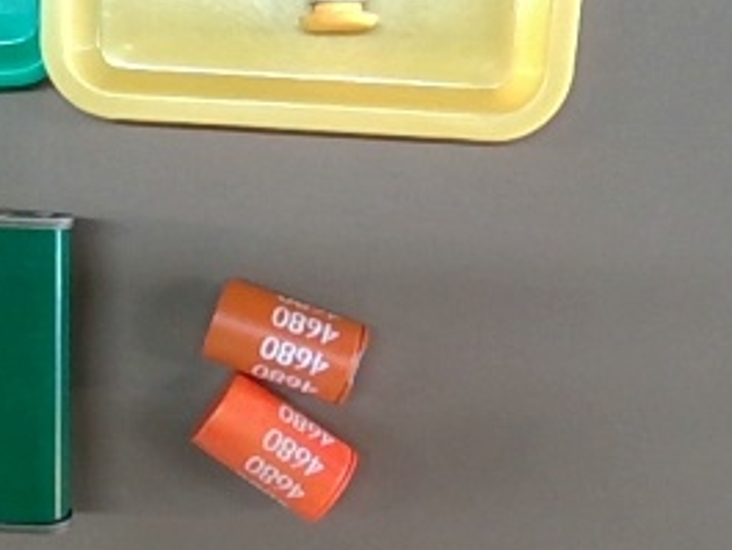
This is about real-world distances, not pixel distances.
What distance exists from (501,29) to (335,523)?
28.8 centimetres

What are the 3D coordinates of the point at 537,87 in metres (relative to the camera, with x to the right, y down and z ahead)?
(0.085, -0.094, 0.547)

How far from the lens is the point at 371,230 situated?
581mm

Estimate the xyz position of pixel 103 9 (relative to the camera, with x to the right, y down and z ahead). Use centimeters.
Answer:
(-13.6, -13.6, 54.7)

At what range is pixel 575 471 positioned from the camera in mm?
614

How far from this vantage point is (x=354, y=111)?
1.778 ft

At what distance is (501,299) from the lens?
59.2cm

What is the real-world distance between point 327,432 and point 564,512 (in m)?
0.150

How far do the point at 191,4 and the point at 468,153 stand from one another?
164 mm

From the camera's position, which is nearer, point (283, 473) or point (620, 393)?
point (283, 473)

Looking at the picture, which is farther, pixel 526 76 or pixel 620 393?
pixel 620 393

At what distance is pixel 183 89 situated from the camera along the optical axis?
1.784 feet

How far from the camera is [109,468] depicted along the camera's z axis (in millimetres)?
597

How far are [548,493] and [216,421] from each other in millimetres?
199

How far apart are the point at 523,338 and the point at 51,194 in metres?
0.269

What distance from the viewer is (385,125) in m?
0.544

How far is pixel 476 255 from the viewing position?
587 millimetres

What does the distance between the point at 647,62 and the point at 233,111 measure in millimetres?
218

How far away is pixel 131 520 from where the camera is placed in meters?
0.604

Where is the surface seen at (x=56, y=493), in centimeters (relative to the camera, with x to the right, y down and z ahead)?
(-15.7, 11.0, 52.9)

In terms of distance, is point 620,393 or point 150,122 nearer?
point 150,122
